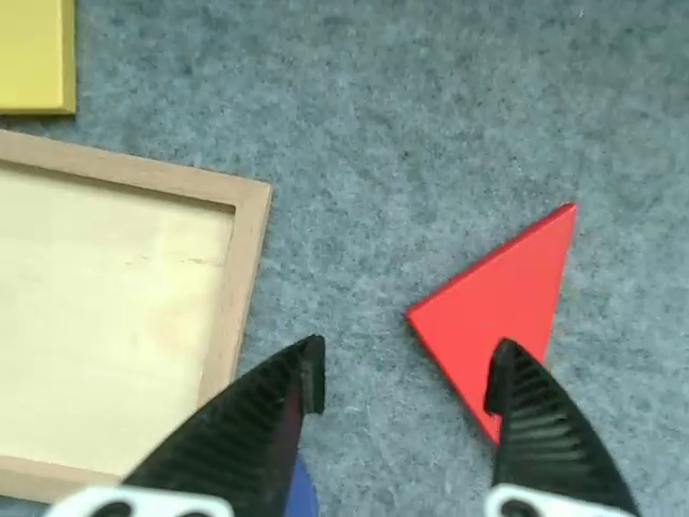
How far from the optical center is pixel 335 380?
17.4 centimetres

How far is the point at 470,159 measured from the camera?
0.171 metres

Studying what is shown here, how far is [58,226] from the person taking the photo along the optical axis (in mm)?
167

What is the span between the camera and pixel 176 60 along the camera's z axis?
16.9 cm

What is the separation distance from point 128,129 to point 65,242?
1.76 inches

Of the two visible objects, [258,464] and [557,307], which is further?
[557,307]

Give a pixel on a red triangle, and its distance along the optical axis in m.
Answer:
[501, 307], 0.164 m

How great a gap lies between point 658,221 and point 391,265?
3.77 inches

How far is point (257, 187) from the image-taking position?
6.39 inches

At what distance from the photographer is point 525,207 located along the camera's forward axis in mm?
173

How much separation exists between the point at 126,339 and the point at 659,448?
19.5cm

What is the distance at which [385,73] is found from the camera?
17.0 cm

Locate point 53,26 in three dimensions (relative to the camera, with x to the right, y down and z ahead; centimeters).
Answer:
(-10.0, -7.6, 15.9)

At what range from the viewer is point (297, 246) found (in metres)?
0.172

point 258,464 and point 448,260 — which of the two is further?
point 448,260

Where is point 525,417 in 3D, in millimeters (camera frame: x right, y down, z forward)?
(32, 30, 93)

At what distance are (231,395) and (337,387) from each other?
8.1 centimetres
